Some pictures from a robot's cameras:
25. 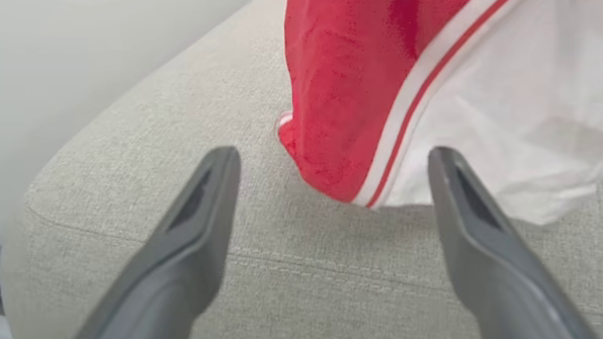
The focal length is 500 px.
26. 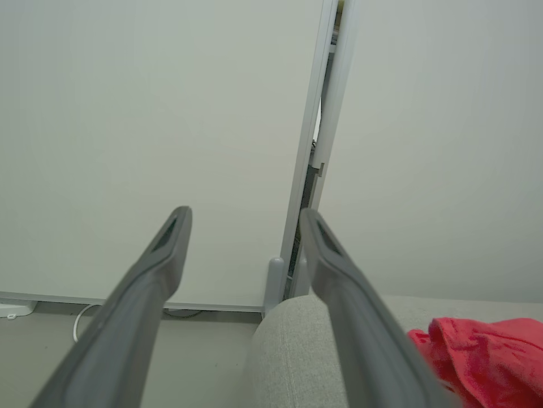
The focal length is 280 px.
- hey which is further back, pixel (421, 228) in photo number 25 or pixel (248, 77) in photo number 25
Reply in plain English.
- I think pixel (248, 77) in photo number 25.
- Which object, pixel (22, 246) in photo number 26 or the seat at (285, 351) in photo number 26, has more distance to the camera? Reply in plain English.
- That's pixel (22, 246) in photo number 26.
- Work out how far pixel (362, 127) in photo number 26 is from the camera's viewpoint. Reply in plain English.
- Depth: 64.3 centimeters.
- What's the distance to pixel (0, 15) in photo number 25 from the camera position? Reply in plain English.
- Approximately 65.5 centimeters.
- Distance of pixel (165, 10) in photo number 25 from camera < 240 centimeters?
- yes
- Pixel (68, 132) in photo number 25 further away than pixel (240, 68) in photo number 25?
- yes
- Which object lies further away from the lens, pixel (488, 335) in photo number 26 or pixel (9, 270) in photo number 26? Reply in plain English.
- Pixel (9, 270) in photo number 26 is farther.
